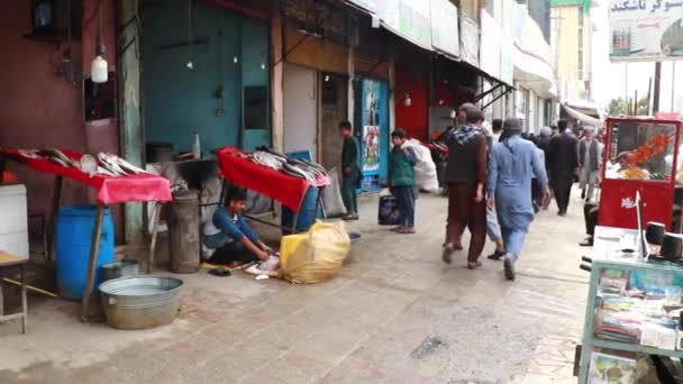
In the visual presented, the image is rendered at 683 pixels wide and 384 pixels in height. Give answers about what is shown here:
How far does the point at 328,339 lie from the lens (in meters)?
4.71

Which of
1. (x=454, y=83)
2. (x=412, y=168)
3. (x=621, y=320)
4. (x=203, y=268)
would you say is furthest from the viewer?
(x=454, y=83)

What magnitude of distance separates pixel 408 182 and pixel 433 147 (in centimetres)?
613

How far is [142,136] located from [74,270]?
7.69 feet

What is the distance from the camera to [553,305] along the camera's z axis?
229 inches

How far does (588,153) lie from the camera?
13.6 metres

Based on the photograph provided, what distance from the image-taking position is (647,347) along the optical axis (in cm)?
287

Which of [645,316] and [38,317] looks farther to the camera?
[38,317]

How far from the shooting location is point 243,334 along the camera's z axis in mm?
4766

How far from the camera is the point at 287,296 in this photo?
579 cm

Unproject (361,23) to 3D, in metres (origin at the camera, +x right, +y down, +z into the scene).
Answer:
(0.42, -3.64, 12.88)

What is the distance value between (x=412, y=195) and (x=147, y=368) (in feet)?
19.0

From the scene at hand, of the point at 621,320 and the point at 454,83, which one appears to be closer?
the point at 621,320

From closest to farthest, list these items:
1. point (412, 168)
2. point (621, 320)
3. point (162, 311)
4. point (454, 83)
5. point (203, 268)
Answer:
point (621, 320), point (162, 311), point (203, 268), point (412, 168), point (454, 83)

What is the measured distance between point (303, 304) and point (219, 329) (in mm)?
960

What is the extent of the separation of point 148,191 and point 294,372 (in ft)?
6.37

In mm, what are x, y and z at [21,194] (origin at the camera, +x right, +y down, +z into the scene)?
(-3039, 27, 5688)

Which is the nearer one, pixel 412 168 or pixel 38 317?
pixel 38 317

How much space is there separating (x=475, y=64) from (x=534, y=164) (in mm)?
7262

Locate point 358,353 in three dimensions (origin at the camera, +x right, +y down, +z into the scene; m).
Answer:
(0.13, 1.21, 4.47)

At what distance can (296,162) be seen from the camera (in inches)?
283

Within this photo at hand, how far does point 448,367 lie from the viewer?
13.9 feet

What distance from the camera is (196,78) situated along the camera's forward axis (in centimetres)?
938
